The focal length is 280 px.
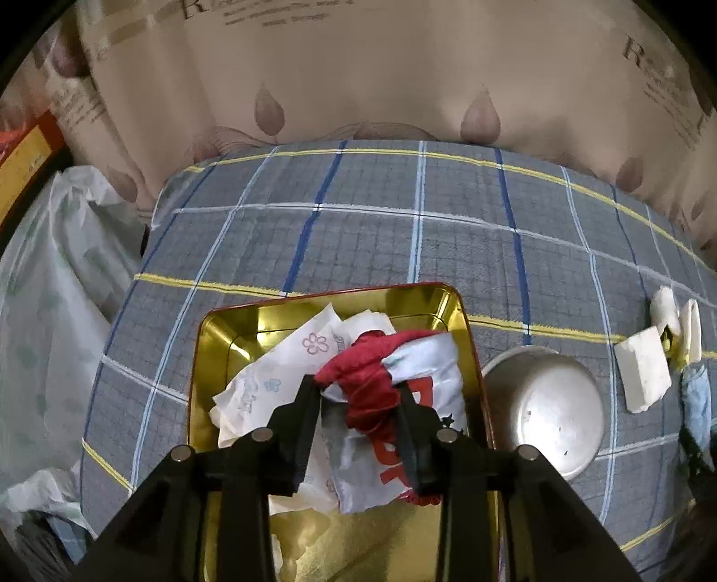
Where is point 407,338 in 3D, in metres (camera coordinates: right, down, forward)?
(0.024, 0.013, 0.121)

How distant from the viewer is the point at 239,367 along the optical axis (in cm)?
19.5

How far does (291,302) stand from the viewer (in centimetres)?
17.3

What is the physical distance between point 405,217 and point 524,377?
0.18 metres

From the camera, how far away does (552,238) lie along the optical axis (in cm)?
23.3

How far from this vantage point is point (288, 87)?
26.4 cm

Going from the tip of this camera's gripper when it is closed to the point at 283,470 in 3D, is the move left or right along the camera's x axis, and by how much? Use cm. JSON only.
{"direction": "left", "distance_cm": 2.1}

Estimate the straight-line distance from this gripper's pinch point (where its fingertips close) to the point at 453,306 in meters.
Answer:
0.08

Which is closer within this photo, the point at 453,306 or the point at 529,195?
the point at 453,306

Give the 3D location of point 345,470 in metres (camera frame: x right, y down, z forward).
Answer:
(-0.004, 0.079, 0.117)

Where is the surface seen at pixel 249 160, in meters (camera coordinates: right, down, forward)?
(-0.152, -0.218, 0.340)

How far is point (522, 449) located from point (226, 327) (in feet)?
0.63

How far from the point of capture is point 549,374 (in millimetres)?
138

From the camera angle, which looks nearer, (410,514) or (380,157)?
(410,514)

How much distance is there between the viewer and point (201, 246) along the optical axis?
27.0 cm

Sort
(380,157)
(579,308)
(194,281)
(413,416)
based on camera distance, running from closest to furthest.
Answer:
(413,416), (579,308), (194,281), (380,157)

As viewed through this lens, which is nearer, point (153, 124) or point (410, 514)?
point (410, 514)

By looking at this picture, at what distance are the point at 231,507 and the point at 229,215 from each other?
30.9 centimetres

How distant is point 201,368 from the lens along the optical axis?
0.16 meters

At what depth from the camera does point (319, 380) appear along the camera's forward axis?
0.372ft

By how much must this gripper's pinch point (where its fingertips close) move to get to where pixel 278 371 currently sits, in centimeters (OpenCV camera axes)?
(-3.8, -0.2, 0.4)

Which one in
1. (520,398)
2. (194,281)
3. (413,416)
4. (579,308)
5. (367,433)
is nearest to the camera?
(413,416)

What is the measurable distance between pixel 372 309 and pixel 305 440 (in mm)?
109

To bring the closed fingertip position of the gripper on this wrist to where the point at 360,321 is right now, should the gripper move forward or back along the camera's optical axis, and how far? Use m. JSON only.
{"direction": "forward", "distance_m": 0.027}

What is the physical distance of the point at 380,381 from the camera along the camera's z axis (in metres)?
0.11

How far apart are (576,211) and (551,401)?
10.51 inches

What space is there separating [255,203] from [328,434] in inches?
10.55
